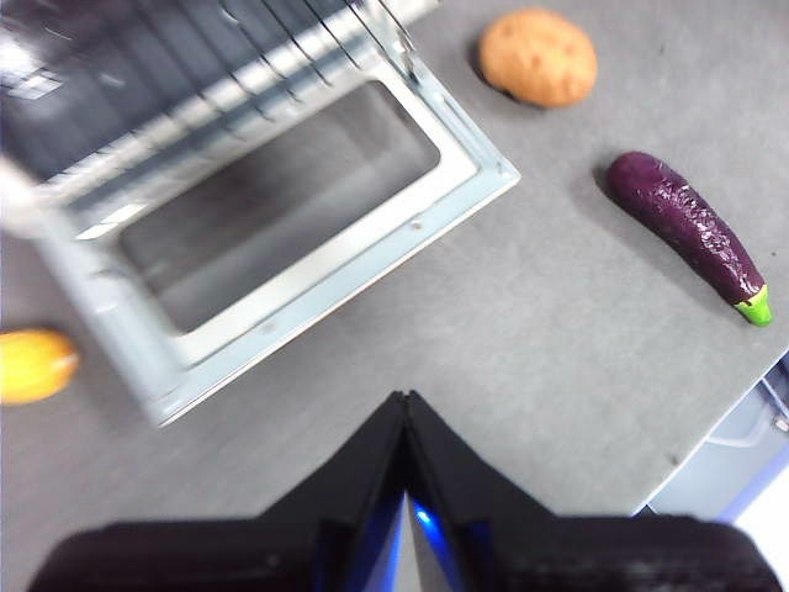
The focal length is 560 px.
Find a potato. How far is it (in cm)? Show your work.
Position in the image: (538, 56)
Endpoints: (486, 30), (592, 85)
Size in pixels = sqrt((592 - 486)^2 + (85 - 30)^2) = 119 px
Physical size ≈ 9.2 cm
Distance = focal length * physical size / size in pixels = 560 * 9.2 / 119 = 43.3 cm
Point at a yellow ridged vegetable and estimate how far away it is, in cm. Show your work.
Position in the image: (40, 360)
Endpoints: (39, 329), (39, 398)
Size in pixels = 398 - 329 = 69 px
Physical size ≈ 4.5 cm
Distance = focal length * physical size / size in pixels = 560 * 4.5 / 69 = 36.5 cm
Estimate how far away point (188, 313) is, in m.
0.412
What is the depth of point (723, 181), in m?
0.470
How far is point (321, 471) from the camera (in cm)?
9.2
